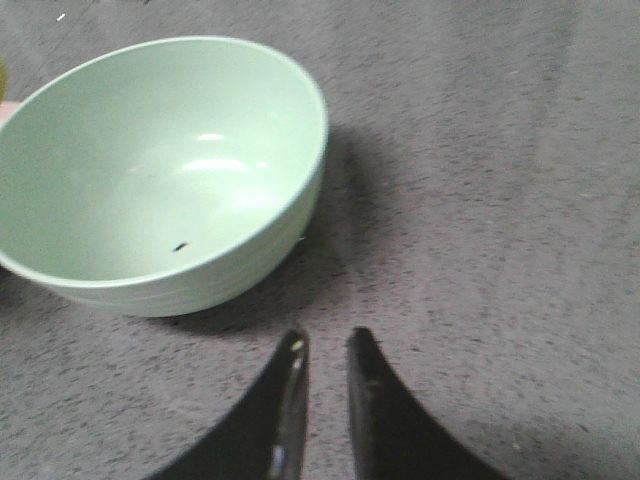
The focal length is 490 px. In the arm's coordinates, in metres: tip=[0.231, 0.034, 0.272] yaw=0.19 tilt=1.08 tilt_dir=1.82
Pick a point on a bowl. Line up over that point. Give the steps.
Bowl: at (161, 179)
Where the gripper would land: (333, 383)
Error right in the image ≈ -0.132 m
Error up in the image ≈ 0.214 m
Image right, in the arm's axes = (cos(yaw), sin(yaw)) = (cos(0.19), sin(0.19)) = (0.982, 0.189)
Image up, in the arm's axes = (-sin(yaw), cos(yaw)) = (-0.189, 0.982)
Move = error right * image right + error up * image up = -0.132 * (0.982, 0.189) + 0.214 * (-0.189, 0.982) = (-0.170, 0.185) m
New position = tip + move = (0.231, 0.034) + (-0.170, 0.185) = (0.061, 0.219) m
Length of the move = sqrt((-0.170)^2 + 0.185^2) = 0.251 m
Lined up already (within 0.02 m)? 0.251 >= 0.02, so no
